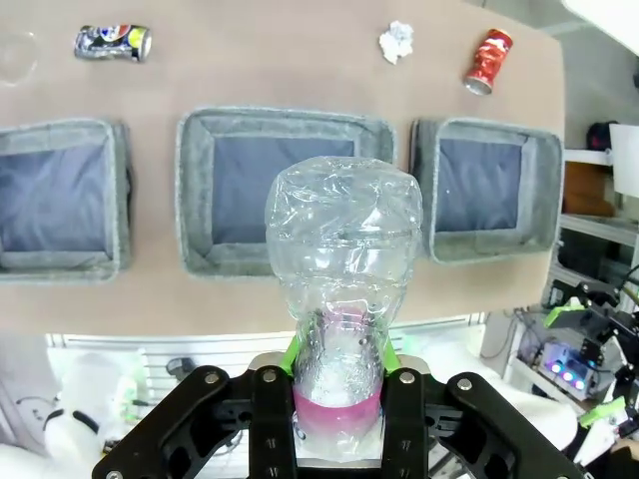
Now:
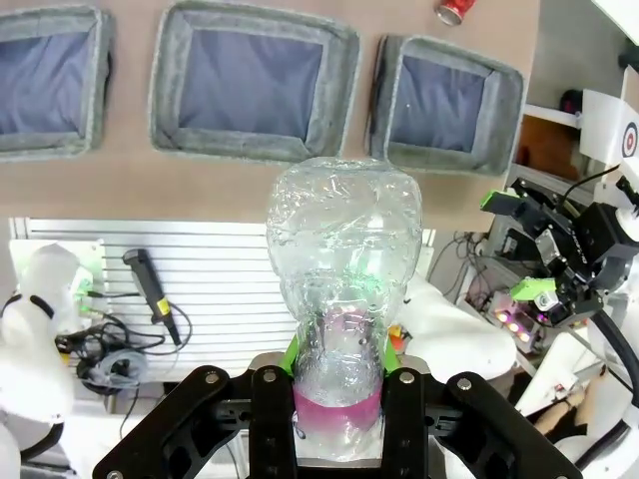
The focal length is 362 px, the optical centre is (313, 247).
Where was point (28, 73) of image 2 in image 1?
[46, 189]
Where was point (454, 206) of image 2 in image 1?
[504, 285]
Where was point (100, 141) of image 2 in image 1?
[130, 262]
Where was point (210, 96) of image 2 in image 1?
[241, 205]
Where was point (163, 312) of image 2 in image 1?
hidden
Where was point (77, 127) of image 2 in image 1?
[103, 246]
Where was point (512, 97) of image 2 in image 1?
[552, 163]
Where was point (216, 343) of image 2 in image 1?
hidden
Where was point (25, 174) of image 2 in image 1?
[56, 292]
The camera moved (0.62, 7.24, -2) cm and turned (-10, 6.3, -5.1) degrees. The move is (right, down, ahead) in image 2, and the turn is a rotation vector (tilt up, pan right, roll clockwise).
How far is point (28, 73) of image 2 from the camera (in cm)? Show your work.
Match in image 1: (46, 189)
Lens distortion: too large to triangulate
Depth by eye ≈ 37.7 cm
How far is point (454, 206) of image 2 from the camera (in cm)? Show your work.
Match in image 1: (504, 285)
Lens distortion: too large to triangulate
Depth by eye ≈ 68.7 cm
